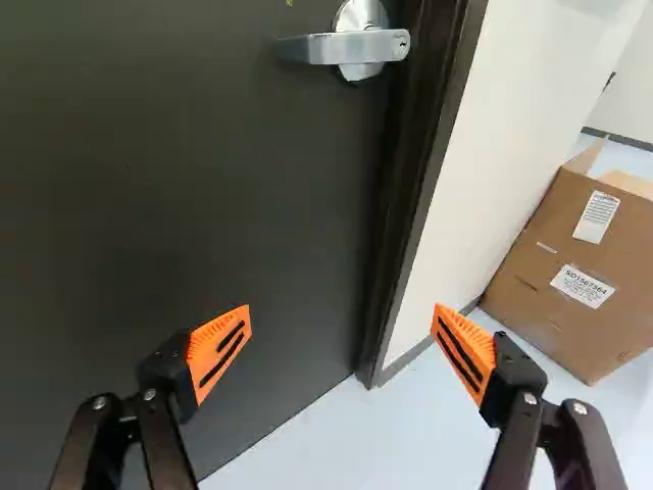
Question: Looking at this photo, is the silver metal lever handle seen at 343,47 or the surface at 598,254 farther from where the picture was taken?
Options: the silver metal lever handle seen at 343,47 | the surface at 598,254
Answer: the surface at 598,254

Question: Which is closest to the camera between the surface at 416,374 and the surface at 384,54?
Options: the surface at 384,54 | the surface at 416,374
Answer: the surface at 384,54

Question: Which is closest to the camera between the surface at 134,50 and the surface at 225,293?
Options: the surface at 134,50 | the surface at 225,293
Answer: the surface at 134,50

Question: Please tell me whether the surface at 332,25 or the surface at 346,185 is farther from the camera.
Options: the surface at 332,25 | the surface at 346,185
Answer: the surface at 346,185

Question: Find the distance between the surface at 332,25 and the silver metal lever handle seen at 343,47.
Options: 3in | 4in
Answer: 3in

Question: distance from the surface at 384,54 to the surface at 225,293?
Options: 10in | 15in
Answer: 15in

